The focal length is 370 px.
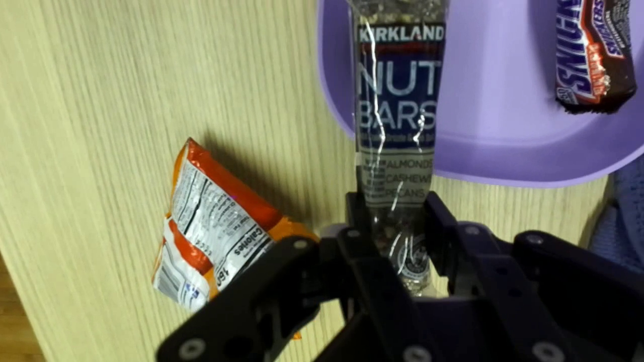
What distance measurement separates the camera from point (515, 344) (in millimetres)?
73

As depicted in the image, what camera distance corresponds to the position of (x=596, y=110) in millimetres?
186

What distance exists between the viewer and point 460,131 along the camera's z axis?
223mm

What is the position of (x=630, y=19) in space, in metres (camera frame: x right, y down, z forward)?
(0.160, -0.085, 0.193)

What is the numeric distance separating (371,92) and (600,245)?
191 millimetres

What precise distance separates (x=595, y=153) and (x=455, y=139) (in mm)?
78

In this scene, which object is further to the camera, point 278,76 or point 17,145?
point 17,145

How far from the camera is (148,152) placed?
0.253m

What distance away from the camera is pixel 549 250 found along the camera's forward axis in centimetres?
11.5

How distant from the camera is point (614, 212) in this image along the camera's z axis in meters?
0.223

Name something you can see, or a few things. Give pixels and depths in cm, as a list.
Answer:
- nut bar (397, 111): 14.3 cm

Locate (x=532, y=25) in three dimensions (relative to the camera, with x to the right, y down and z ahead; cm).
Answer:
(11.3, -8.4, 20.0)

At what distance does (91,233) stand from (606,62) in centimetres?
34.2

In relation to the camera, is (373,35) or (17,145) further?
(17,145)

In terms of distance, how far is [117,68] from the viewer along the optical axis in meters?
0.236

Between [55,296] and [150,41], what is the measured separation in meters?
0.229

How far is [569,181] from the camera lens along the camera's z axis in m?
0.207

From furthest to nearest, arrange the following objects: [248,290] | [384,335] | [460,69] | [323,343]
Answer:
[323,343], [460,69], [248,290], [384,335]
